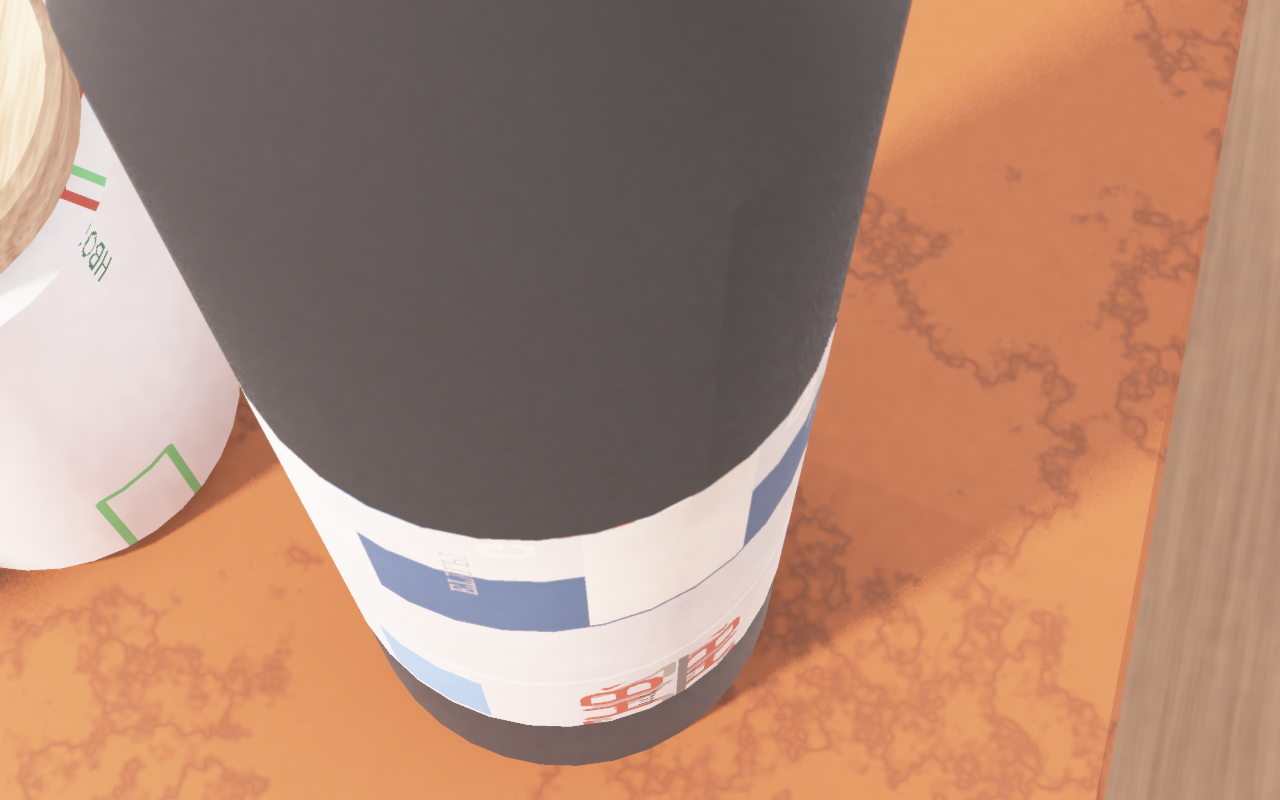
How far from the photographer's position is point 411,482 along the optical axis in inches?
8.63

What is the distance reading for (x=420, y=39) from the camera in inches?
5.83

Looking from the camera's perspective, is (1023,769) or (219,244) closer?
(219,244)

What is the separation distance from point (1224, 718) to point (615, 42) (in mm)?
979

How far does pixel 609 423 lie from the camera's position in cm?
20.1

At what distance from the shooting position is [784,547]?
1.302 feet

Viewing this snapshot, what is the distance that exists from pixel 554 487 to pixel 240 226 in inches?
2.51

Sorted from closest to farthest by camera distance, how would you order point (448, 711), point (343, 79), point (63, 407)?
point (343, 79)
point (63, 407)
point (448, 711)

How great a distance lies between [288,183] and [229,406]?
0.24 meters

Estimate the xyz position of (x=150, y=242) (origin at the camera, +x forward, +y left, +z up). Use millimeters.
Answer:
(331, 89, 29)

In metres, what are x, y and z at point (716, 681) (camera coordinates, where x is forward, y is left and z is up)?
(0.362, -0.015, -0.056)

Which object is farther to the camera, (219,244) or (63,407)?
(63,407)

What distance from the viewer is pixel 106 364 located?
1.081 feet

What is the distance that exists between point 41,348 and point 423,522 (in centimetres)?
10.8

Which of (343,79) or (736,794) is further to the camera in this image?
(736,794)

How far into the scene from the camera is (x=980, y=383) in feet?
1.35

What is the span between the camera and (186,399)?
368 millimetres

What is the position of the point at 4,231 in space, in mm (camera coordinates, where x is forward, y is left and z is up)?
(285, 99, 26)

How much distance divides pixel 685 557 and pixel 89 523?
0.16 metres

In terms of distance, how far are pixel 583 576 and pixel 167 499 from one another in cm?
16.2

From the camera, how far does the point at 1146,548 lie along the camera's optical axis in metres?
0.40

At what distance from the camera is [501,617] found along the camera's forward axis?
0.888 ft

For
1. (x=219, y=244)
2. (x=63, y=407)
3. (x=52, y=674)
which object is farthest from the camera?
(x=52, y=674)
